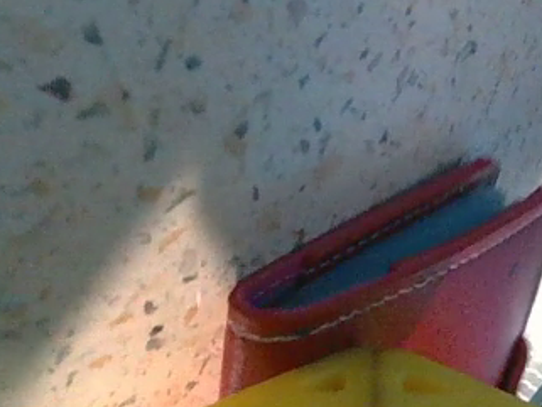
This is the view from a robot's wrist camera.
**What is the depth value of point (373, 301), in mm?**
89 millimetres

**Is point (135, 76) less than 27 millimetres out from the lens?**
No

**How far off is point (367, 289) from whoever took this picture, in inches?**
3.5 inches

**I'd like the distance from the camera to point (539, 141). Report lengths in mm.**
166 millimetres

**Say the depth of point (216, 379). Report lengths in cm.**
9.3 centimetres

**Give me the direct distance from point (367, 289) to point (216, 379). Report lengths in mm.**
24 millimetres

